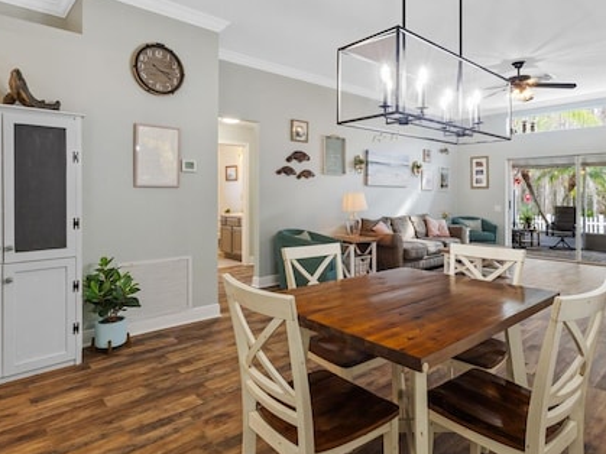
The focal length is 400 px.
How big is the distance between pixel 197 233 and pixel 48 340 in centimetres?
147

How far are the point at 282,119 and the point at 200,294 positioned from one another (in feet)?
8.65

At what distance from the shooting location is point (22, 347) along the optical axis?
9.23 feet

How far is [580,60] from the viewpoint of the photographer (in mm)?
4896

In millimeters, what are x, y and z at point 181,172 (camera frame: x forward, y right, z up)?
(3750, -1156, 528)

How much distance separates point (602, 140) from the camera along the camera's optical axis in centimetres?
669

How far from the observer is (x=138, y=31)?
335 centimetres

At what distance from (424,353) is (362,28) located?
12.0 feet

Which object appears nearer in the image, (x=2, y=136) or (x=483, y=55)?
(x=2, y=136)

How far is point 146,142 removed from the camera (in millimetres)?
3496

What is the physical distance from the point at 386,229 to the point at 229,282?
4.96m

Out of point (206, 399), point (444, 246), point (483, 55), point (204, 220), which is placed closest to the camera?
point (206, 399)

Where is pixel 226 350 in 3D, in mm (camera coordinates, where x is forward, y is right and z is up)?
(3315, -622, -991)

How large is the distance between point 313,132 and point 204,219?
2.50 m

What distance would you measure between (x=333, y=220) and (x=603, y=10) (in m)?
3.99

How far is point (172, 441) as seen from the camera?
2.16m

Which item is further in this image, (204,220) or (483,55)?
(483,55)

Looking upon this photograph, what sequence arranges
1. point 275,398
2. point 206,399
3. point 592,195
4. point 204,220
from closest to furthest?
point 275,398
point 206,399
point 204,220
point 592,195

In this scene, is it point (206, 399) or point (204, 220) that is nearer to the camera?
point (206, 399)

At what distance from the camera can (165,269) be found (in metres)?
3.70

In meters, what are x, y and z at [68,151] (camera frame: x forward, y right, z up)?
(2.91, -1.73, 0.57)

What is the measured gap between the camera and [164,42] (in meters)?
3.50

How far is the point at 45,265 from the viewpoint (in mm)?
2864
